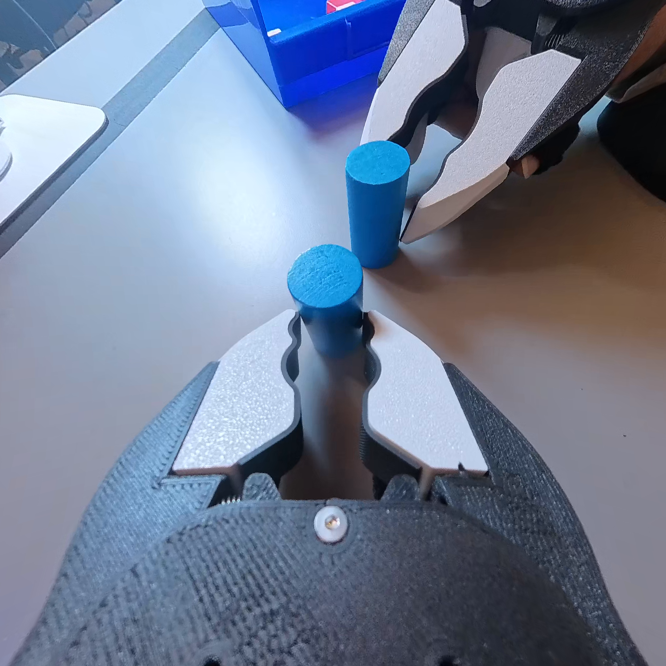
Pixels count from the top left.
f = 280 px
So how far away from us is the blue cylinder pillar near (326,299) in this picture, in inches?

4.1 in

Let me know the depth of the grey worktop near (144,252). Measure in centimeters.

20.0 cm

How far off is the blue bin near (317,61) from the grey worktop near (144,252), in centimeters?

19.9 cm

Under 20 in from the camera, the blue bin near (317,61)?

Yes

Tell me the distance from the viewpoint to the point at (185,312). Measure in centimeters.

17.8 cm

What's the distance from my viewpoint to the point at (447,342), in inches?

6.1 in

